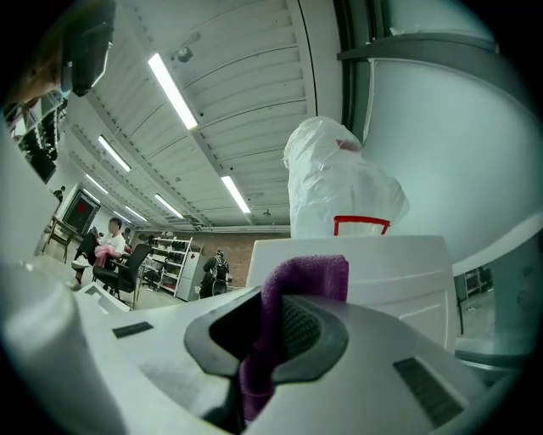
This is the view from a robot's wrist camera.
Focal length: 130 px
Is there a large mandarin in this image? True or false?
False

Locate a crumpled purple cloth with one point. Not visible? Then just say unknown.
x=305, y=275

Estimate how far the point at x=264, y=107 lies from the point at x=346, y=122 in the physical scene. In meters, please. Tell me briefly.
About 1.12 metres.

